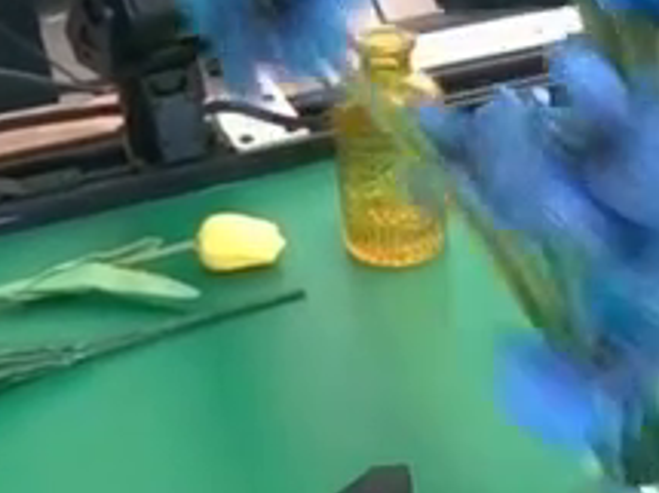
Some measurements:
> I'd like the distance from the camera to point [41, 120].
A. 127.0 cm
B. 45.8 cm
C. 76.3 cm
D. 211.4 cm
C
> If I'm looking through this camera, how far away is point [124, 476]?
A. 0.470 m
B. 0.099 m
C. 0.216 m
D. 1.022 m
A
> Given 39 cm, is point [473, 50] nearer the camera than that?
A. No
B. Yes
A
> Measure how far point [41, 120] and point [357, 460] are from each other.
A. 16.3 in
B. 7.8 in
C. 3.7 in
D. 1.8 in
A
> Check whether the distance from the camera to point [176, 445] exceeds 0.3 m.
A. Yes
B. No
A
